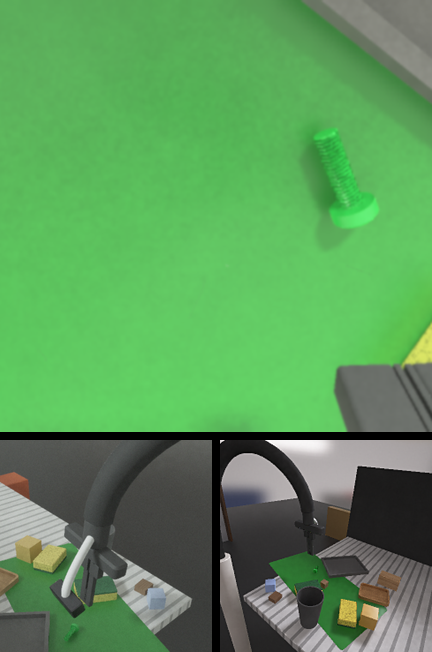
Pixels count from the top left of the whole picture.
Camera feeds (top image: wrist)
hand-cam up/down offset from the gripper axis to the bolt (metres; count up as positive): 0.020
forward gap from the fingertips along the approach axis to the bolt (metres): 0.081
